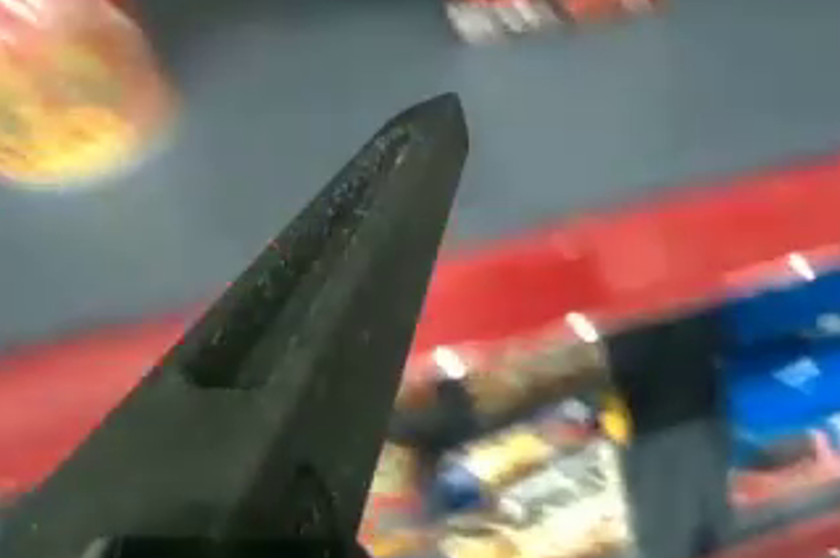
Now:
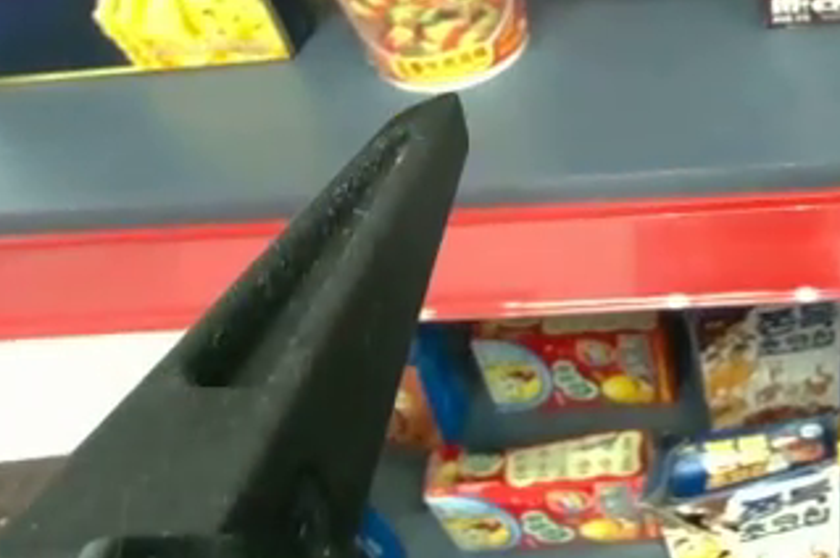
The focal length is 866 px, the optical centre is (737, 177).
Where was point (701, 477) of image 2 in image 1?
[474, 485]
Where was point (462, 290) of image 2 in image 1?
hidden
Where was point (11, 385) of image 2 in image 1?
out of view
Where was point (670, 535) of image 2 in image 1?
[444, 543]
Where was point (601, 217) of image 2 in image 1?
hidden
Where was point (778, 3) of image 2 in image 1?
[459, 14]
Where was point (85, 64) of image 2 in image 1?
out of view
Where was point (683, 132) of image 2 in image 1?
hidden
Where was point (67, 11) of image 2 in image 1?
out of view
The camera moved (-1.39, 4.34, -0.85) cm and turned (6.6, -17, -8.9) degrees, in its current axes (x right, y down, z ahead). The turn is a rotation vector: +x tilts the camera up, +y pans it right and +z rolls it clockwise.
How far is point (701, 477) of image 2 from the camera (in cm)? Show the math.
Match in image 1: (474, 485)
Lens distortion: small
With the camera's turn undone = (474, 485) rotated by (-6.6, 17, 8.9) degrees = (681, 558)
Parallax in y = 558 - 477 = 81 px
Pixels from centre = 558 - 177 = 381 px
Depth = (focal length · move down - pixels from centre · move ahead) / parallax = (866 · 4.34 - 381 · (-0.85)) / 81 = (3758.44 - (-323.85)) / 81 = 4082.29 / 81 = 50.4 cm
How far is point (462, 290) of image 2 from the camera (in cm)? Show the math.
Match in image 1: hidden, so can't triangulate
Estimated depth ≈ 31.2 cm
